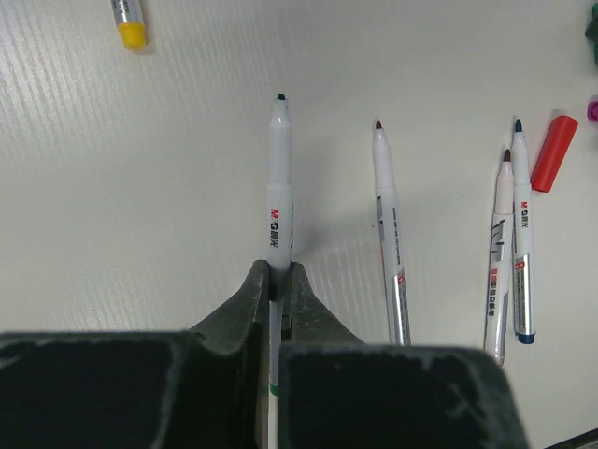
camera depth of the spot at pixel (52, 152) = 0.16 m.
the spot at pixel (457, 81) camera range = 0.19 m.
the spot at pixel (220, 247) camera distance = 0.18 m.
farther object (the spot at pixel (546, 197) | the spot at pixel (575, 369)) = The spot at pixel (575, 369).
the spot at pixel (564, 306) camera range = 0.23 m.
